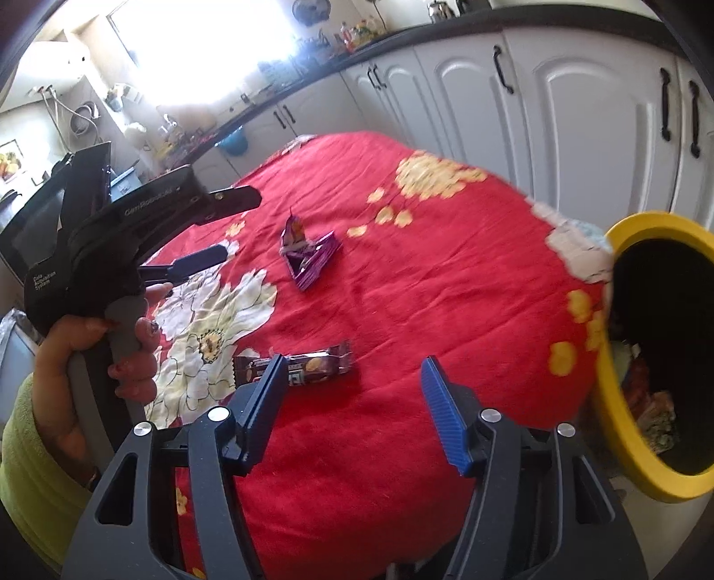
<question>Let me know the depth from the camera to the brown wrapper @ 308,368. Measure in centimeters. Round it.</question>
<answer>The depth is 15 cm.</answer>
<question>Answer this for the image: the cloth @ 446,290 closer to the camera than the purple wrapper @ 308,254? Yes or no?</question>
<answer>Yes.</answer>
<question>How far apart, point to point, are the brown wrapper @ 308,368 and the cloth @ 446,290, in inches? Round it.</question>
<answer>4 in or so.</answer>
